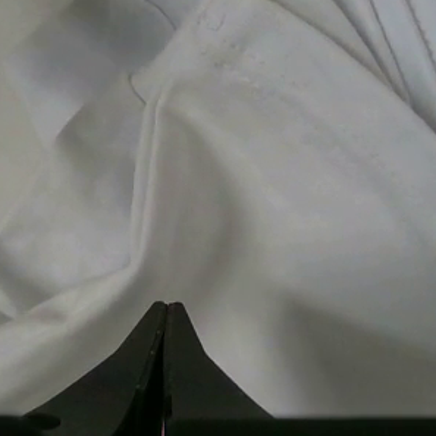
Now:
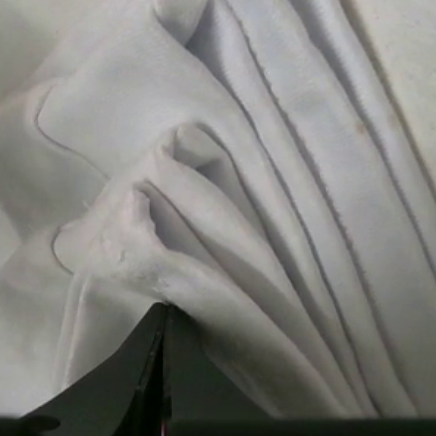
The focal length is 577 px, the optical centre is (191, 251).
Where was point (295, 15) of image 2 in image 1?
out of view
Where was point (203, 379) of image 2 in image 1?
on the gripper
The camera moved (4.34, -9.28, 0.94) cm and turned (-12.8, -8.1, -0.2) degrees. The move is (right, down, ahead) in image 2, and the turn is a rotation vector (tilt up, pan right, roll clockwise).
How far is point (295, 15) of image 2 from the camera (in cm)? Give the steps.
In image 1: out of view, so can't triangulate
Estimated depth ≈ 9.6 cm
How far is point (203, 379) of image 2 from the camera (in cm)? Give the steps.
In image 1: it moves with the camera, so can't triangulate
Estimated depth ≈ 9.4 cm
